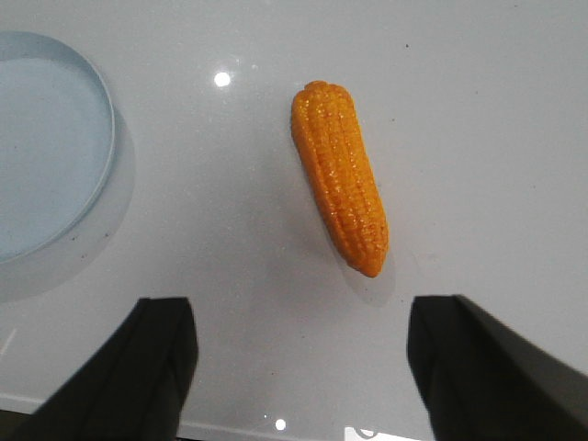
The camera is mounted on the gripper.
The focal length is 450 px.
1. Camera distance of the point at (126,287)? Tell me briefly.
Somewhere near 31.7 cm.
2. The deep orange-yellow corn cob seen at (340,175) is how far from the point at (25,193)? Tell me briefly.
23.3 cm or so.
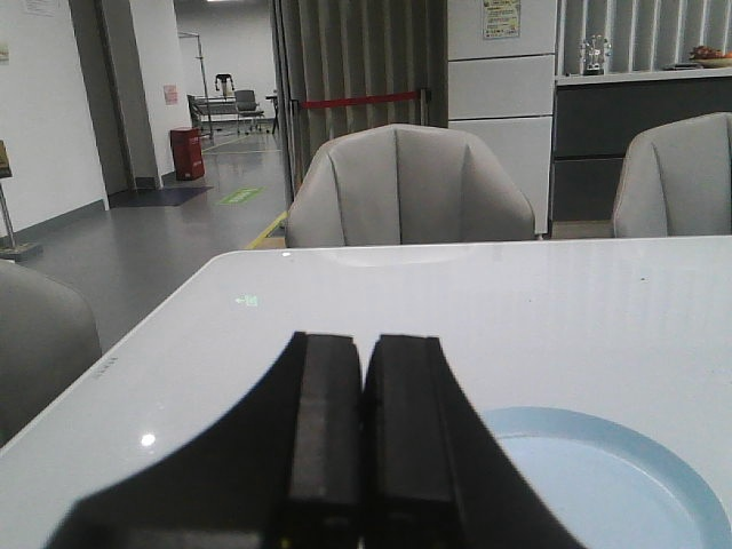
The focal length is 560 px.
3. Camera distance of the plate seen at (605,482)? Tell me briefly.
Somewhere near 37.7 cm.
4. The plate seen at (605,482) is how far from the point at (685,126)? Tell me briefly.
88.3 cm or so.
